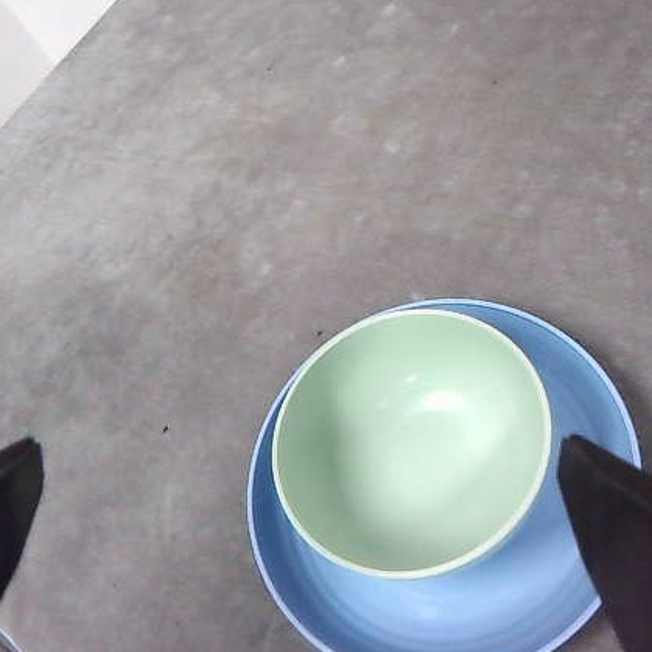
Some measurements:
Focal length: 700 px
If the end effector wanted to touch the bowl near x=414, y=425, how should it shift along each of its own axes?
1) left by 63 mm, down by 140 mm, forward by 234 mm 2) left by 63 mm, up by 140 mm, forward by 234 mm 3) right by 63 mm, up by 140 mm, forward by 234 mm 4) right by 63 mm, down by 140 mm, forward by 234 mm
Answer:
4) right by 63 mm, down by 140 mm, forward by 234 mm
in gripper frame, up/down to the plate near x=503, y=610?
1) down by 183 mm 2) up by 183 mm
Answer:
1) down by 183 mm
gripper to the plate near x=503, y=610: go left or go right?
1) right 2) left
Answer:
1) right
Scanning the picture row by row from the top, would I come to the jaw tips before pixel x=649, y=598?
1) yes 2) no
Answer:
1) yes
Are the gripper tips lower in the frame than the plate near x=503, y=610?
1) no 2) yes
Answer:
1) no
